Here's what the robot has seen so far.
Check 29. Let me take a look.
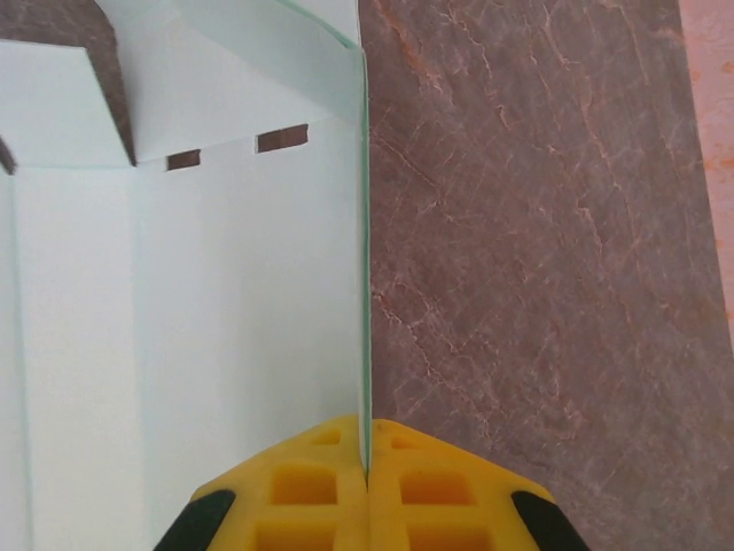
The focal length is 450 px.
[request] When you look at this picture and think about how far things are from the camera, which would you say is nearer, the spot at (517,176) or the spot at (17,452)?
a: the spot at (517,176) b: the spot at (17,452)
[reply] b
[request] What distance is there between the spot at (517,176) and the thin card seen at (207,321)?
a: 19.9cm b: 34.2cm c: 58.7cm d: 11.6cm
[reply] a
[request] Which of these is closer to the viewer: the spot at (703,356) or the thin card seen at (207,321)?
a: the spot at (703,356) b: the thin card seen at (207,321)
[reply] b
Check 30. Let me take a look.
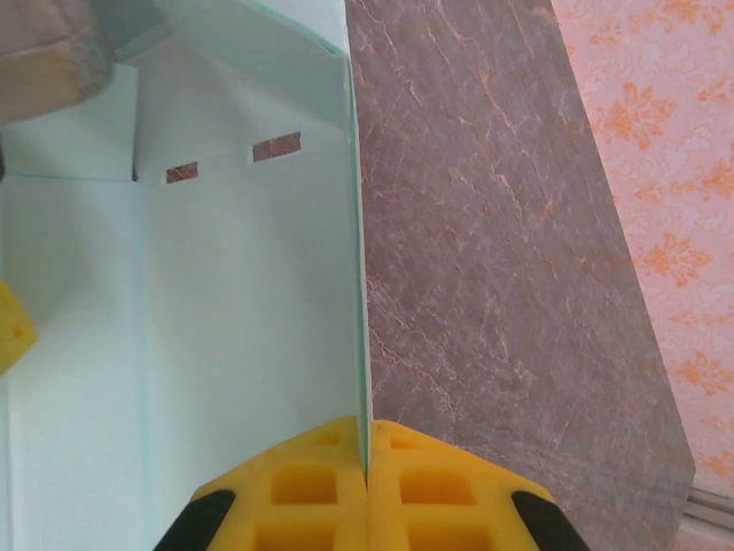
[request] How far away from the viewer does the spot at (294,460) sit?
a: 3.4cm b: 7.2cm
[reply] b
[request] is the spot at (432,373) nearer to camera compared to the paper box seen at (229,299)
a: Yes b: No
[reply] b
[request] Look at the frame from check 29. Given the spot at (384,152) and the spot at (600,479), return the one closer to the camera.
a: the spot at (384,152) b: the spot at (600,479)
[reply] a
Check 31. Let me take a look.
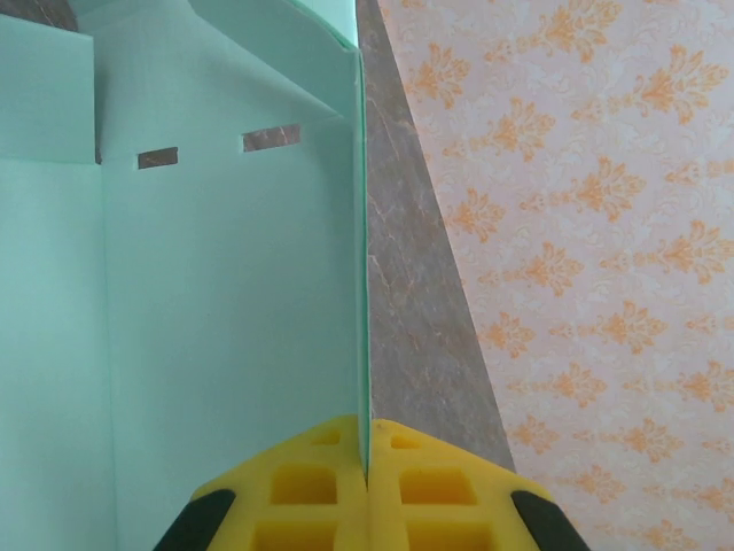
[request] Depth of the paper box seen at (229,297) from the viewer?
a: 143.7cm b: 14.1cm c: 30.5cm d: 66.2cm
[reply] b
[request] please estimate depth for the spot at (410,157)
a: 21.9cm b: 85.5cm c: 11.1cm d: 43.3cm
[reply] d
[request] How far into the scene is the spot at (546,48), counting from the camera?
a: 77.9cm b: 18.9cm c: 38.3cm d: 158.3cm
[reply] c
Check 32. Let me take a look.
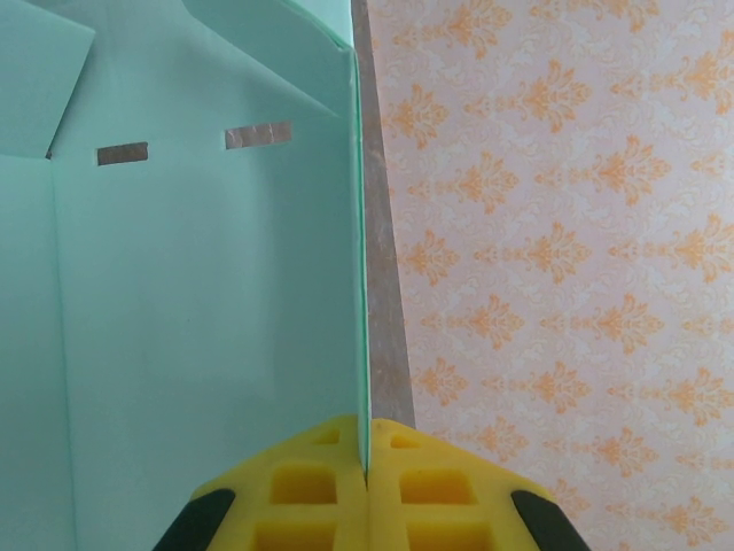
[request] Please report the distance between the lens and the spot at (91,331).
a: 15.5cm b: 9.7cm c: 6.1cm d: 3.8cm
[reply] a
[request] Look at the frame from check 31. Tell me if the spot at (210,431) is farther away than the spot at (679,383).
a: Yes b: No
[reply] b
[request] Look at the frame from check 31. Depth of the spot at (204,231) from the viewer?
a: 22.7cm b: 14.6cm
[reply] b
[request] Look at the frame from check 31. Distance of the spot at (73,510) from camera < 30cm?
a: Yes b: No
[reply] a
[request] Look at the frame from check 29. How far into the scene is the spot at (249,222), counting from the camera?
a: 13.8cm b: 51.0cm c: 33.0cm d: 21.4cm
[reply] a
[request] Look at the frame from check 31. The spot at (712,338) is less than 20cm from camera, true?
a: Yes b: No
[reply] b
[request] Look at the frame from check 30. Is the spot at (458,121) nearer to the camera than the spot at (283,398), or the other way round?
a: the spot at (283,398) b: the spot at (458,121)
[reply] a
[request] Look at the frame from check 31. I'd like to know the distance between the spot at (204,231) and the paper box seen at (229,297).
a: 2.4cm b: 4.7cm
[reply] a
